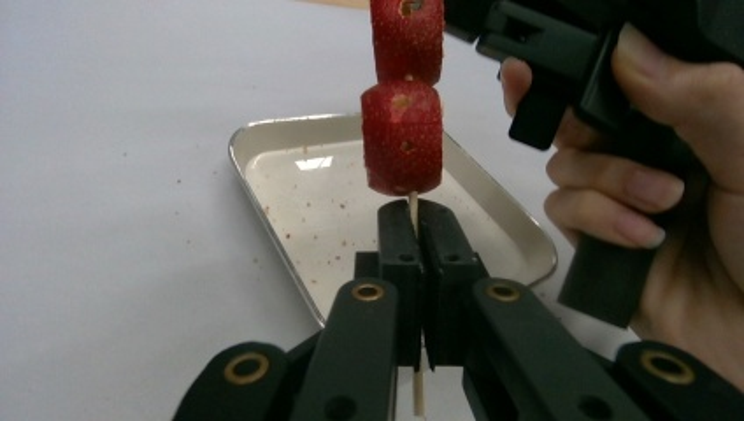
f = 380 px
the lowest strawberry at (402, 135) actual length ... 2.7 centimeters
nearer the camera, the tray at (264, 146) or the skewer at (414, 206) ... the skewer
the lowest strawberry at (402, 135) width, estimated ... 1.9 centimeters
spatial distance the lowest strawberry at (402, 135) to the tray at (264, 146) ... 15.0 centimeters
the lowest strawberry at (402, 135) depth ... 8.8 centimeters
